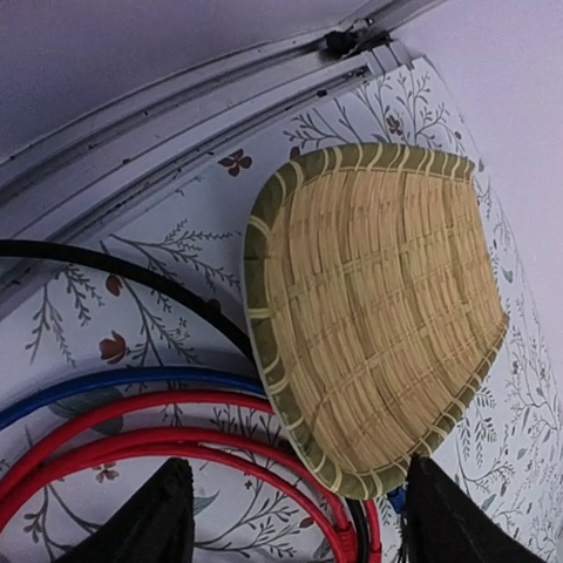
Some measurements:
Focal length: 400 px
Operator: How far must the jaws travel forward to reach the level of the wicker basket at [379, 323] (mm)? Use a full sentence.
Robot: The approach-axis offset between the TCP and the wicker basket is 125 millimetres.
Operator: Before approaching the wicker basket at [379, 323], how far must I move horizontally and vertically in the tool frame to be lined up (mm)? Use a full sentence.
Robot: To line the gripper up with the wicker basket at [379, 323] in its own frame, it should move 44 millimetres to the right and 31 millimetres down.
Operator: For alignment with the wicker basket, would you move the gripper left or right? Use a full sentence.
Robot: In this image, the wicker basket sits on the gripper's right.
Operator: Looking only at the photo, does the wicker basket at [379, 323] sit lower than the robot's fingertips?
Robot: No.
